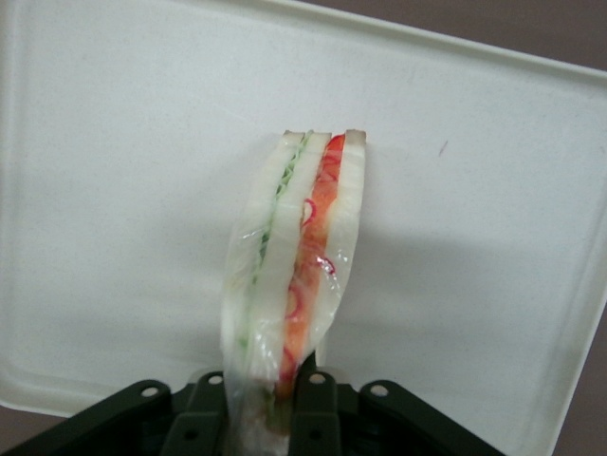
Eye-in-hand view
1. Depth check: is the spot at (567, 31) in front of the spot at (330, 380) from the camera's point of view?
no
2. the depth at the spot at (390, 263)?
22.7 centimetres
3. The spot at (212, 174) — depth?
21.6 centimetres
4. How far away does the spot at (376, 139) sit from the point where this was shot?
21.4 centimetres
